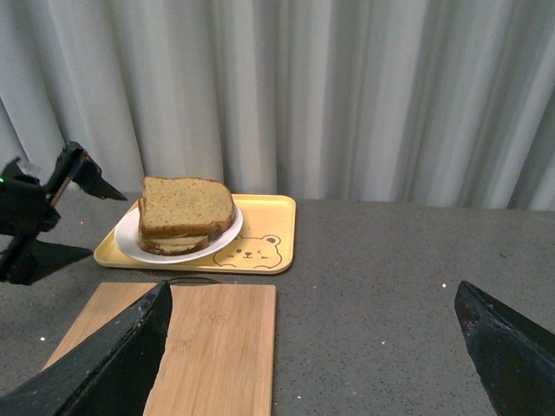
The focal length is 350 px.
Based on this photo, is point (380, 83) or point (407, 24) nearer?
point (407, 24)

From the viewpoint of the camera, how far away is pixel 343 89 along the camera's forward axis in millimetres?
639

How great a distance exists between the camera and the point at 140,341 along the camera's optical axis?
0.08 metres

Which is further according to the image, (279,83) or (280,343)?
(279,83)

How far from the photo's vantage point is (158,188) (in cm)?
53.3

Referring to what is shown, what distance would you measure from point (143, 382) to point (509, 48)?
712mm

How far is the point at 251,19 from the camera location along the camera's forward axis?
0.55 m

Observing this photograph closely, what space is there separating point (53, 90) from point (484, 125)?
815 mm

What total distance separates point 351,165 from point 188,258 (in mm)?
399

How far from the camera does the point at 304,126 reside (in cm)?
67.1

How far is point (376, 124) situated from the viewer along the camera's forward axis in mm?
648

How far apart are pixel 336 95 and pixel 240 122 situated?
0.611 feet

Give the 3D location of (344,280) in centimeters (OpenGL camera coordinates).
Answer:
(9.7, -9.9, -50.0)

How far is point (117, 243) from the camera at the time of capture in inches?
20.53

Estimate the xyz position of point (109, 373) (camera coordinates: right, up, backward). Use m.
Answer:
(-0.034, -0.033, -0.070)

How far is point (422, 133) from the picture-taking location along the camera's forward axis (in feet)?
2.20

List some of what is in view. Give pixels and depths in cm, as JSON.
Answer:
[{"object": "plate", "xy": [131, 242], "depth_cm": 53.4}, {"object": "tray", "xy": [268, 233], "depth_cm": 60.0}, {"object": "pale curtain", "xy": [348, 95], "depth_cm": 65.2}]

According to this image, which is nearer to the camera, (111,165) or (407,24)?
(407,24)
